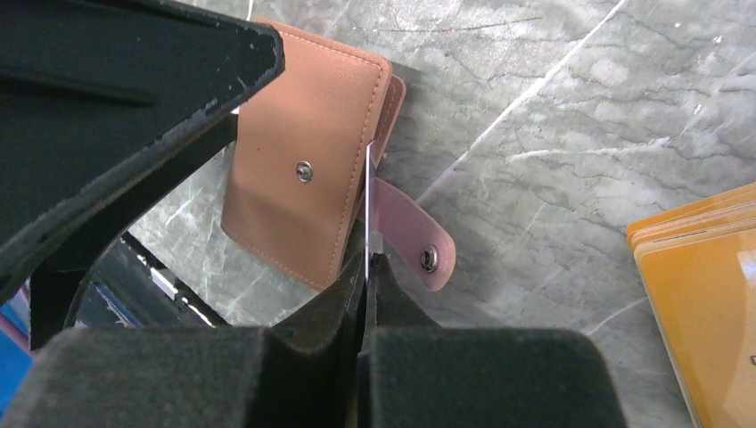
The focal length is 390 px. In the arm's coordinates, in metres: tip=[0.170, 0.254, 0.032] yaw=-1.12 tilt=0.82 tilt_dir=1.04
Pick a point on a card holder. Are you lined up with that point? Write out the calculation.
Card holder: at (324, 111)
Going straight down, the gripper lands at: (387, 251)
Gap right in the picture ~ -0.020 m
Gap up in the picture ~ 0.057 m
Picture right, in the arm's axes = (cos(yaw), sin(yaw)) = (cos(-1.12), sin(-1.12)) = (0.436, -0.900)
Picture up, in the arm's axes = (-sin(yaw), cos(yaw)) = (0.900, 0.436)
Move = gap right * picture right + gap up * picture up = -0.020 * (0.436, -0.900) + 0.057 * (0.900, 0.436) = (0.043, 0.043) m
Target = tip + move = (0.170, 0.254) + (0.043, 0.043) = (0.213, 0.297) m
Distance to move = sqrt(0.043**2 + 0.043**2) = 0.061 m
Lined up (within 0.02 m)? 0.061 >= 0.02, so no
